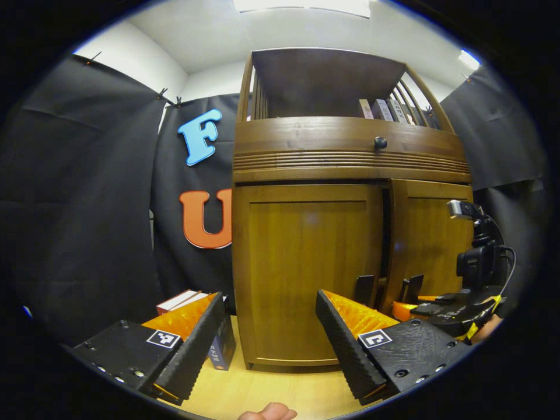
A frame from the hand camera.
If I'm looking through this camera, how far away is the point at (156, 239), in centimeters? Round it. Roughly 75 cm from the viewpoint.
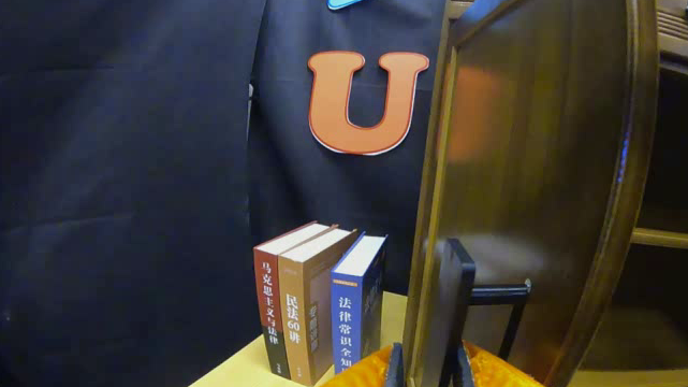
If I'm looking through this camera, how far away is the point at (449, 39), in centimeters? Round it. Roughly 29 cm from the viewpoint.
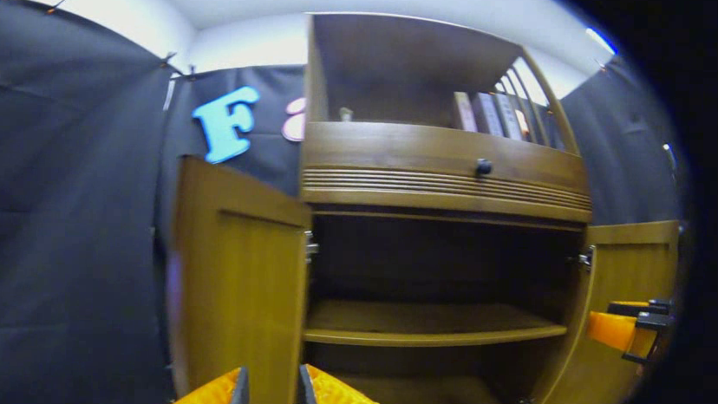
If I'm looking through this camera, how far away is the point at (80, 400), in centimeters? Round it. Roughly 24 cm from the viewpoint.
